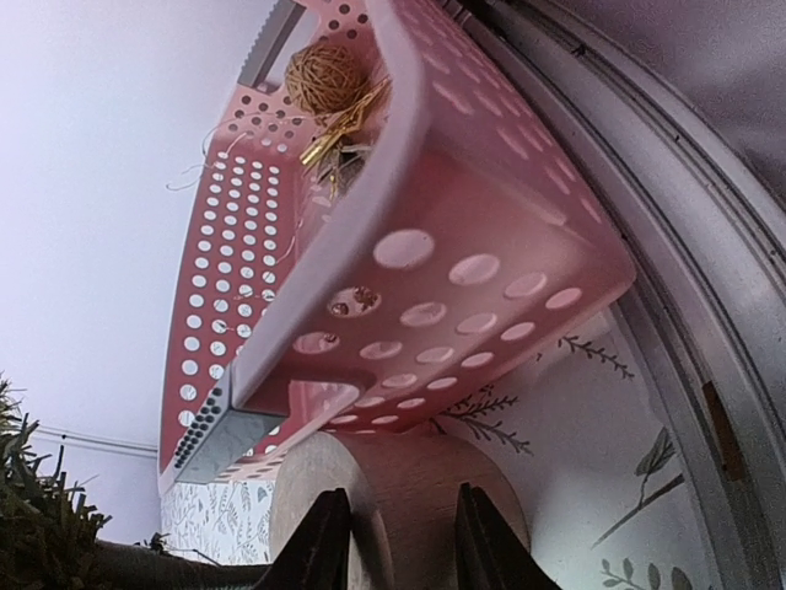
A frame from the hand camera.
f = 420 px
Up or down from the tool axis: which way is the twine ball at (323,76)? up
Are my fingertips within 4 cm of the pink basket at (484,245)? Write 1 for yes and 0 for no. 0
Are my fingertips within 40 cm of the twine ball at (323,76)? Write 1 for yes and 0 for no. 1
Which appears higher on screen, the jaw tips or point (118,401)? point (118,401)
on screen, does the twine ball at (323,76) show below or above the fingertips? above
